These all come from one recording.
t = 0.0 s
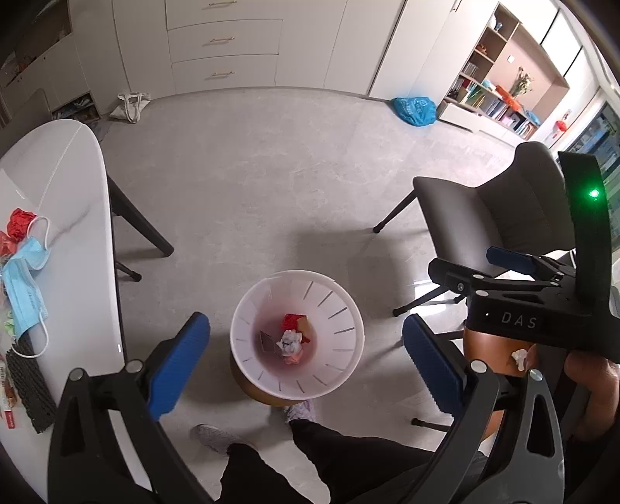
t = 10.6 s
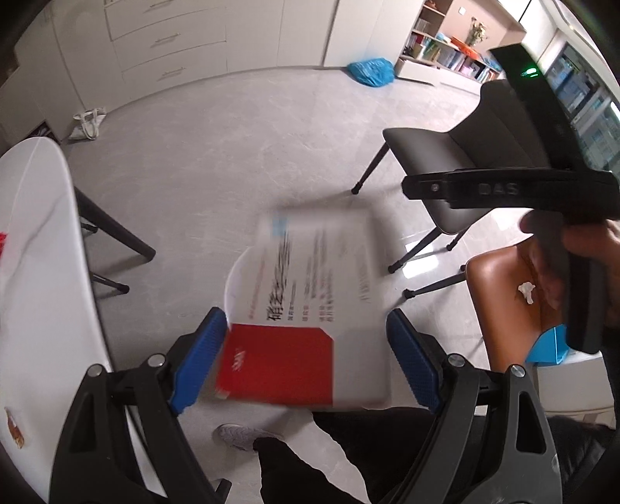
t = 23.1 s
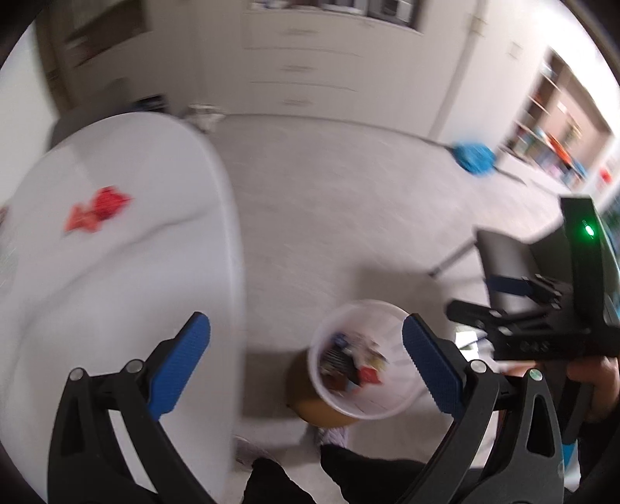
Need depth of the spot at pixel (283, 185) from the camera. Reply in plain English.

Around 1.36 meters.

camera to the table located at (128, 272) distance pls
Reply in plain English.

Around 0.25 meters.

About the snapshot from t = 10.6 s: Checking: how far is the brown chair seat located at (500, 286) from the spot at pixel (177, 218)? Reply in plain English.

Somewhere around 1.30 meters.

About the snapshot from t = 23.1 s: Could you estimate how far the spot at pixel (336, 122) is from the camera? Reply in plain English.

Roughly 1.78 meters.

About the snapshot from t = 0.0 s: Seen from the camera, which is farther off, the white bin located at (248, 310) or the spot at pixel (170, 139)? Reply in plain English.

That would be the spot at pixel (170, 139).

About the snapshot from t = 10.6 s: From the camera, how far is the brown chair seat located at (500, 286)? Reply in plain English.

The brown chair seat located at (500, 286) sits about 0.58 meters away.

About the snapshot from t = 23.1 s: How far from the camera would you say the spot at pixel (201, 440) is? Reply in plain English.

0.17 meters from the camera.

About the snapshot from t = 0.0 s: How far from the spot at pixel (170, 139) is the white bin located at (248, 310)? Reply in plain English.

Estimated: 1.35 meters.

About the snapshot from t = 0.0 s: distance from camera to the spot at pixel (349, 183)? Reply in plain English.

Around 1.28 meters.

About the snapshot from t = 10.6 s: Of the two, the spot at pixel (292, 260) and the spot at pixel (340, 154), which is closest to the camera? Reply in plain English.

the spot at pixel (292, 260)

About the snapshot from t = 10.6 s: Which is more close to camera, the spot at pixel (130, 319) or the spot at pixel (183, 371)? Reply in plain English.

The spot at pixel (183, 371).

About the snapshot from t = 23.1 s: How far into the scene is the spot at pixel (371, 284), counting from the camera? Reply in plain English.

The camera is 1.08 meters from the spot at pixel (371, 284).

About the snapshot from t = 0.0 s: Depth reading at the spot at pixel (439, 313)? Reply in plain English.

About 1.06 meters.

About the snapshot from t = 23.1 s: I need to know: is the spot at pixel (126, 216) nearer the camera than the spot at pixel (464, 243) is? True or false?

True.

